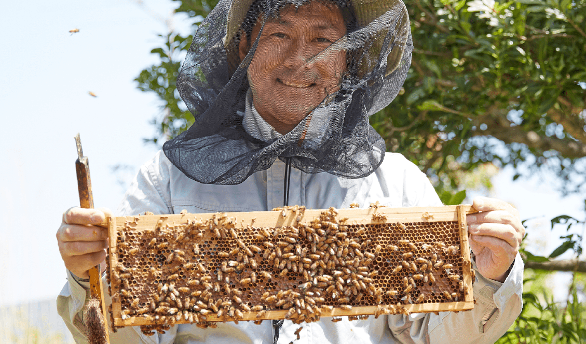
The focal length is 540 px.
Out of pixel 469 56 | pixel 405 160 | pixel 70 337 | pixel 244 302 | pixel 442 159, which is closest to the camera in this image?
pixel 244 302

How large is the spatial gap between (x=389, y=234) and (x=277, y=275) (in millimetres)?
401

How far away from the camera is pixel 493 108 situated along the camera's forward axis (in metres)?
3.55

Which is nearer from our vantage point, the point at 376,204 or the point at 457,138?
the point at 376,204

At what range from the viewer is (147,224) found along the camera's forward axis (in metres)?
1.80

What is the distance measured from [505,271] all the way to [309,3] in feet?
4.23

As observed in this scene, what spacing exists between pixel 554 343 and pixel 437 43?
206 cm

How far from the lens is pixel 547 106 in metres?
3.17

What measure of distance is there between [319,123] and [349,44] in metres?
0.34

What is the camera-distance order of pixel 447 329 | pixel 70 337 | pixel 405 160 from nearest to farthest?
pixel 447 329, pixel 405 160, pixel 70 337

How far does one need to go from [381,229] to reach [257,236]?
0.42m

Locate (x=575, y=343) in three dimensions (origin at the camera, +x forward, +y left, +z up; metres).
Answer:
(3.53, -1.87, -1.14)

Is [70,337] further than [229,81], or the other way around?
[70,337]

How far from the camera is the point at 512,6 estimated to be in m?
3.20

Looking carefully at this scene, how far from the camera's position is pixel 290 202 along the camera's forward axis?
2.27 m

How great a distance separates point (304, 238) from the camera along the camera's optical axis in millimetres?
1814

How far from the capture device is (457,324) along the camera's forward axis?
6.78ft

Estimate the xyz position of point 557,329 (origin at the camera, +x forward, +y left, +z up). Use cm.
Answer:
(331, -163, -98)

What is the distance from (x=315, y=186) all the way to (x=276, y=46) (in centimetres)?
61

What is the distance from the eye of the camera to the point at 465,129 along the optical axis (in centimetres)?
342

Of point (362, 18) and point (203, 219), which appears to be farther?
point (362, 18)

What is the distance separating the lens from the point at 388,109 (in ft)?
12.4

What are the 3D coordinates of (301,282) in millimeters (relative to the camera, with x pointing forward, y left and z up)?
(1807, -28, -366)
